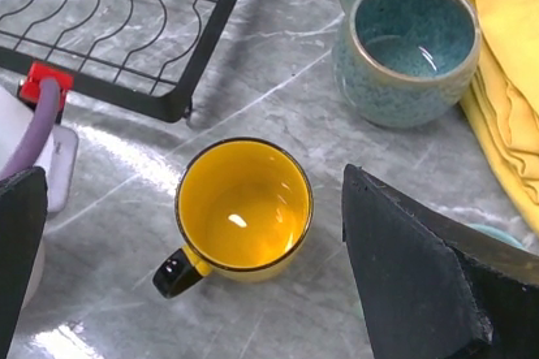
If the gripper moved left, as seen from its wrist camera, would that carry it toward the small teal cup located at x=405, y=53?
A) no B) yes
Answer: A
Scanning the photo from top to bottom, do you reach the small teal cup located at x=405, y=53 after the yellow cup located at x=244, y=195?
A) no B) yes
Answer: A
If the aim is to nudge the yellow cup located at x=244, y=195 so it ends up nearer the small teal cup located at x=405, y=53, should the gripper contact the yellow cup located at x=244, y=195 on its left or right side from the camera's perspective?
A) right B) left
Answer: B
